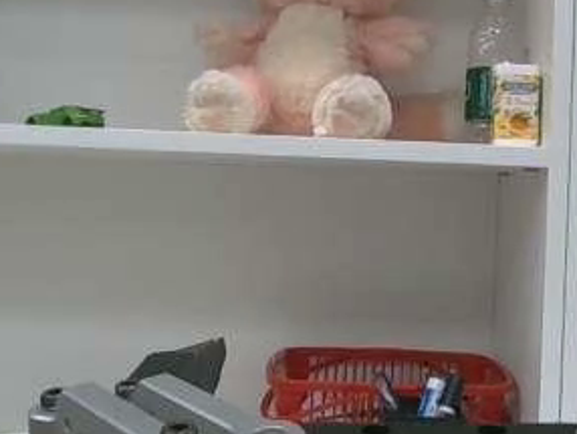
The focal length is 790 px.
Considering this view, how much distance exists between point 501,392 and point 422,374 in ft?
0.551

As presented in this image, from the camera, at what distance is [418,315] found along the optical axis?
0.932m

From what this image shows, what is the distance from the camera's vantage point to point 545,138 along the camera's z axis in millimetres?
702

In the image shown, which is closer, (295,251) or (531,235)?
(531,235)

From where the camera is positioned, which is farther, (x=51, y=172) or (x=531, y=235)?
(x=51, y=172)

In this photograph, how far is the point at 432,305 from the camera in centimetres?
93.0

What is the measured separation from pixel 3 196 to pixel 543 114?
629 millimetres

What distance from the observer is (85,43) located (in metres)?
0.955

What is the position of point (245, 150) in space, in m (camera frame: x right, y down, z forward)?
(-0.037, -0.059, 0.703)

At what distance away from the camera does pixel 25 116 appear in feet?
3.146

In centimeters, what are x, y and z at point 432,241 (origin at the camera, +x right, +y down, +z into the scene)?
(17.2, 2.9, 92.9)

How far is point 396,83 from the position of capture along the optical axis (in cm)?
92.5

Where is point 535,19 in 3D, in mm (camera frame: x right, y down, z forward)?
(244, -196, 752)

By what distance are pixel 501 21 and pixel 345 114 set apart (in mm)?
210

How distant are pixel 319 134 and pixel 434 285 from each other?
0.294 metres

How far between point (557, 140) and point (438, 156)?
0.356 ft

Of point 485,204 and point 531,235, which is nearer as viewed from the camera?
point 531,235

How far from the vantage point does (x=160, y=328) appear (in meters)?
0.956

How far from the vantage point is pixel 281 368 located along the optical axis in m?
0.867

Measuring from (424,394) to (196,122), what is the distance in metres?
0.329

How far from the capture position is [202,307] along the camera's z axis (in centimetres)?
95.2
